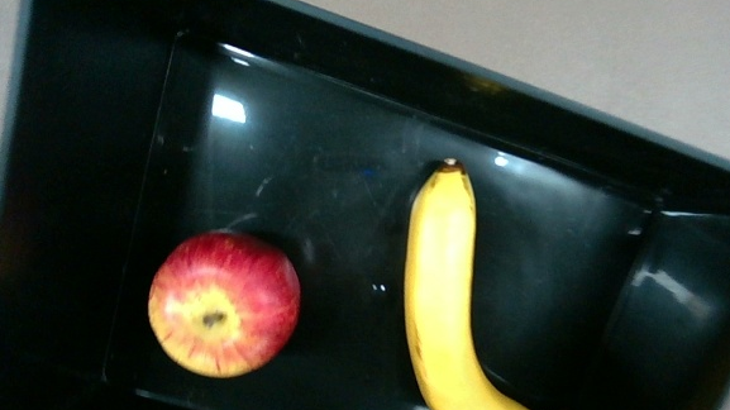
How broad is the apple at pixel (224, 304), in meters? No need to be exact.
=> 0.07 meters wide.
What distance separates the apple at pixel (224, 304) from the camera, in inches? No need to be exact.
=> Depth: 9 inches.
